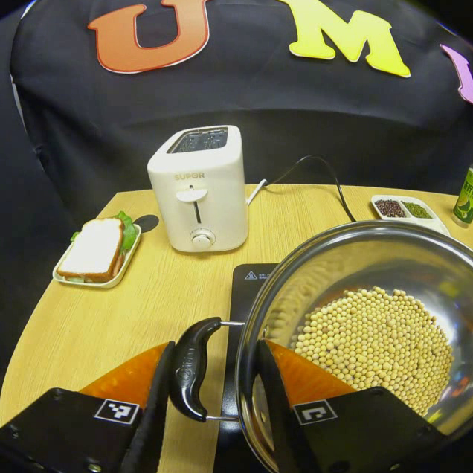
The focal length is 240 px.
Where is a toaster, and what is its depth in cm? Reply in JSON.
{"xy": [194, 166], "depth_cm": 25.8}
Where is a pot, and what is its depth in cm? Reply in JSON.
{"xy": [386, 255], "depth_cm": 19.9}
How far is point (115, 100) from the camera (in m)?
0.417
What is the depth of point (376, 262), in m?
0.203
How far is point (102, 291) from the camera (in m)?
0.311
